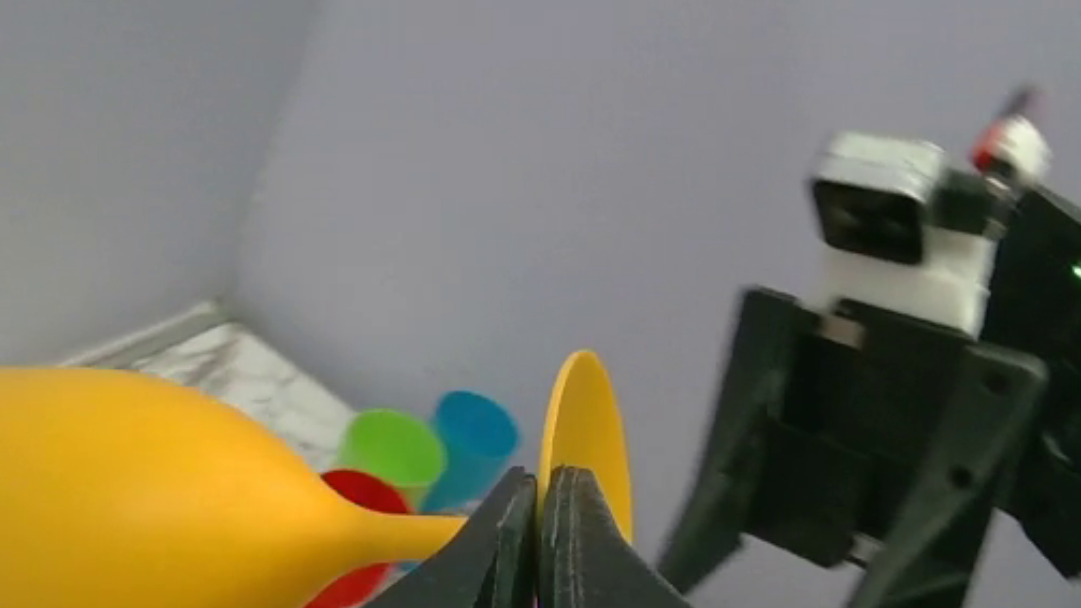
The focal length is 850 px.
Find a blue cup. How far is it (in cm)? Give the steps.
Location: (480, 435)
Edges: (465, 502), (479, 396)
Apparent size = sqrt((479 - 465)^2 + (502 - 396)^2) = 107 px
Physical size ≈ 9.9 cm
Distance = focal length * physical size / apparent size = 850 * 9.9 / 107 = 78.6 cm
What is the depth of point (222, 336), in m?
0.916
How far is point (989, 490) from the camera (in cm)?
27.6
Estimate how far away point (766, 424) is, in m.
0.309
